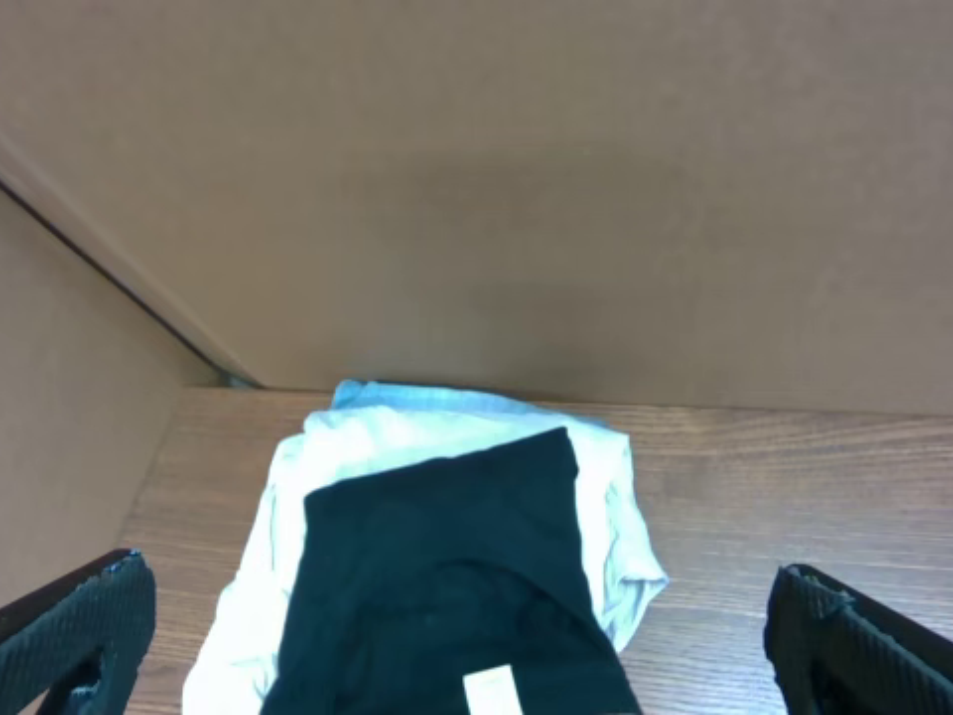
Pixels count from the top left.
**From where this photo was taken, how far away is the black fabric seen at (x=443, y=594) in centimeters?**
The black fabric seen at (x=443, y=594) sits about 37.5 centimetres away.

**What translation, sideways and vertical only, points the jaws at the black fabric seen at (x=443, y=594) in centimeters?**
Shift it 1.2 centimetres left and 21.6 centimetres down.

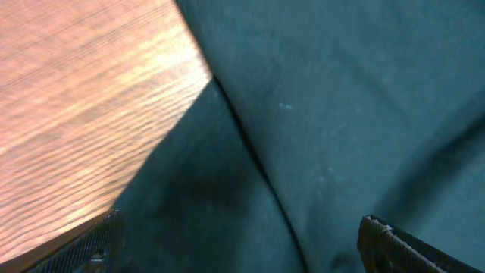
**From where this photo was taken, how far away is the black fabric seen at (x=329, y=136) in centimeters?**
The black fabric seen at (x=329, y=136) sits about 16.0 centimetres away.

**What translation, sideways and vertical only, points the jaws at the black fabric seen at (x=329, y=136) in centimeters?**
Shift it 5.7 centimetres right and 0.2 centimetres up.

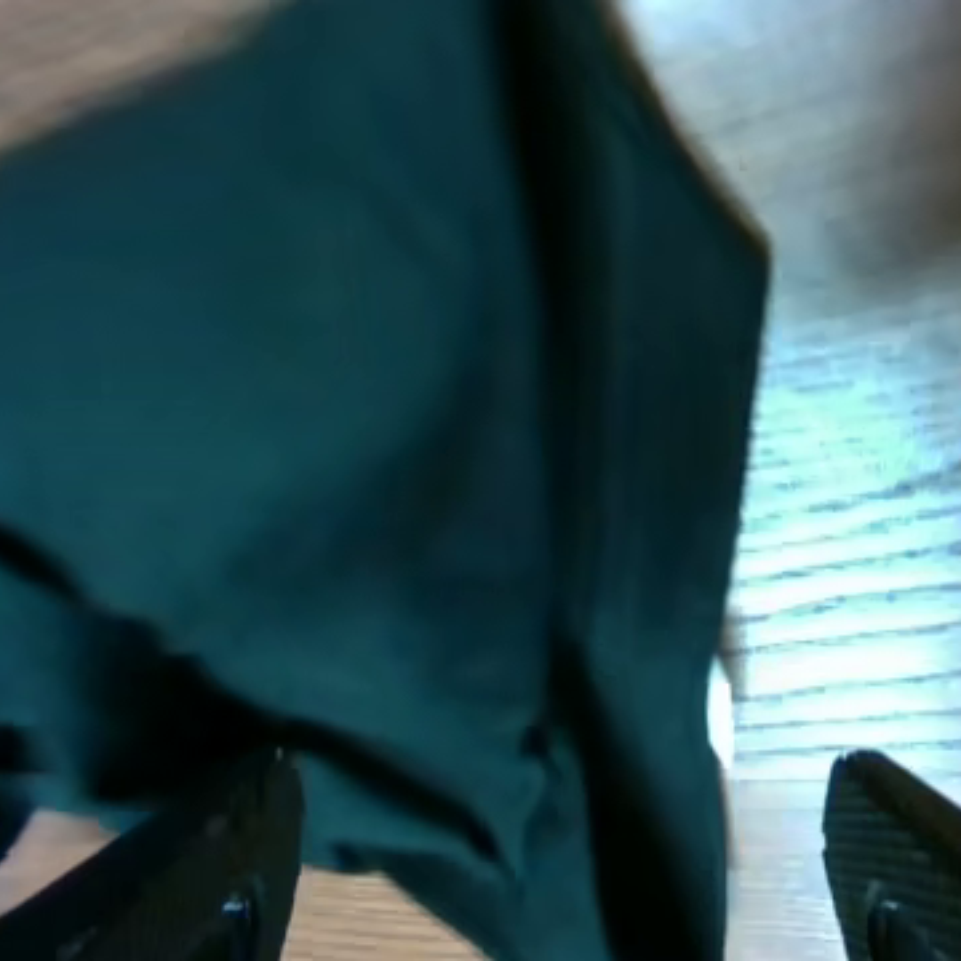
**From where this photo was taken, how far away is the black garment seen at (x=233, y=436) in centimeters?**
The black garment sits about 14.9 centimetres away.

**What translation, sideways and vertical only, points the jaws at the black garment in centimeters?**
Shift it 5.6 centimetres left and 1.6 centimetres up.

